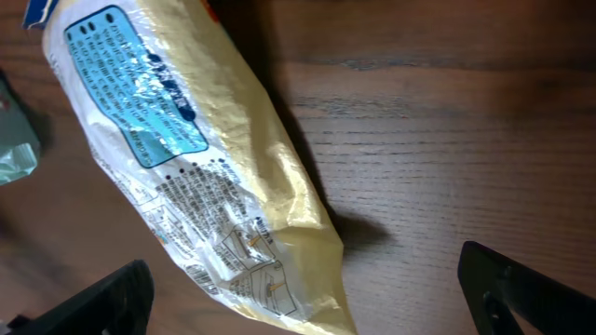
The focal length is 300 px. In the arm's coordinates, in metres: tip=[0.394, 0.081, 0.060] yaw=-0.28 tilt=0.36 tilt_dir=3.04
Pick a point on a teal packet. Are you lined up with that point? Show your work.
Teal packet: at (20, 143)
Going straight down, the gripper lands at: (344, 172)
Offset right in the picture ~ -0.233 m
Offset up in the picture ~ -0.013 m, after correcting for the viewing angle (in raw pixels, the point is above the landing spot)
Picture right, in the arm's axes = (cos(yaw), sin(yaw)) = (cos(-0.28), sin(-0.28)) = (0.961, -0.276)
Picture up, in the arm's axes = (-sin(yaw), cos(yaw)) = (0.276, 0.961)
Move = offset right * picture right + offset up * picture up = -0.233 * (0.961, -0.276) + (-0.013) * (0.276, 0.961) = (-0.228, 0.052) m
Goal = tip + move = (0.394, 0.081) + (-0.228, 0.052) = (0.166, 0.133) m
Distance to move = sqrt((-0.228)**2 + 0.052**2) = 0.234 m
Lined up (within 0.02 m)? 0.234 >= 0.02, so no
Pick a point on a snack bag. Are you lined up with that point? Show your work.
Snack bag: at (191, 145)
Going straight down, the gripper lands at: (344, 172)
Offset right in the picture ~ -0.057 m
Offset up in the picture ~ 0.023 m
Picture right, in the arm's axes = (cos(yaw), sin(yaw)) = (cos(-0.28), sin(-0.28)) = (0.961, -0.276)
Picture up, in the arm's axes = (-sin(yaw), cos(yaw)) = (0.276, 0.961)
Move = offset right * picture right + offset up * picture up = -0.057 * (0.961, -0.276) + 0.023 * (0.276, 0.961) = (-0.048, 0.038) m
Goal = tip + move = (0.394, 0.081) + (-0.048, 0.038) = (0.346, 0.119) m
Distance to move = sqrt((-0.048)**2 + 0.038**2) = 0.061 m
Lined up (within 0.02 m)? 0.061 >= 0.02, so no
